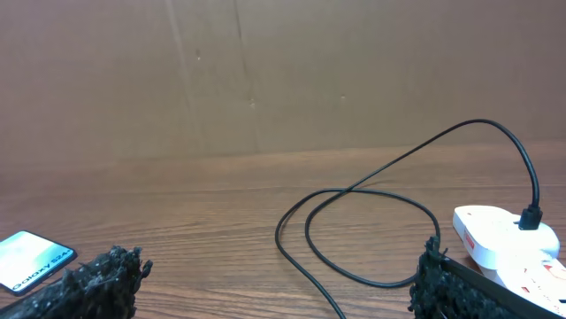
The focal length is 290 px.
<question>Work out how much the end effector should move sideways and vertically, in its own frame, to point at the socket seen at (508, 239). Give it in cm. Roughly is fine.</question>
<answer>22 cm right, 11 cm down</answer>
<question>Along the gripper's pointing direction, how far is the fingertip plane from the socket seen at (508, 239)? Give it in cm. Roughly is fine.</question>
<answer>14 cm</answer>
